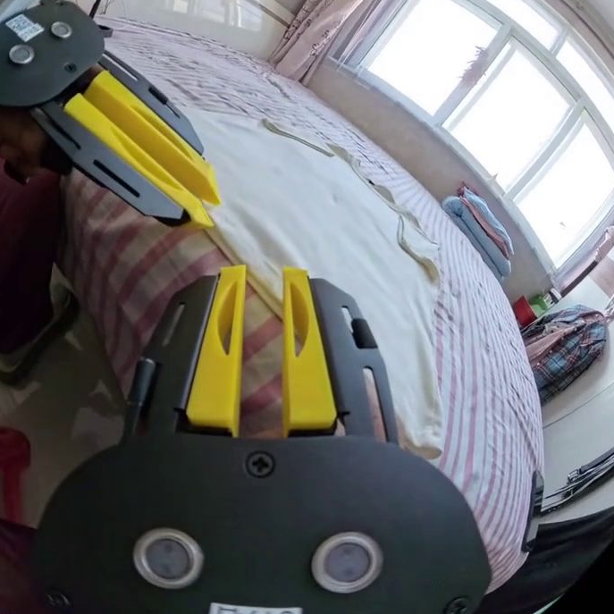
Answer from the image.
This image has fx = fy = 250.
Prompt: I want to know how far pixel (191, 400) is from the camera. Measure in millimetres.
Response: It's roughly 63 mm from the lens.

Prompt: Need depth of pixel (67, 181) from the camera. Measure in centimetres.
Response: 21.4 cm from the camera.

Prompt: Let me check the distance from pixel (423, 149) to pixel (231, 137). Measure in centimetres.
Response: Around 221.7 cm, point to point.

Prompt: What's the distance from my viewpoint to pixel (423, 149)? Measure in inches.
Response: Depth: 74.1 in.

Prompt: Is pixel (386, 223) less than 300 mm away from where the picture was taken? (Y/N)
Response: N

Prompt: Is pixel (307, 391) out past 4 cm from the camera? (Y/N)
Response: Y

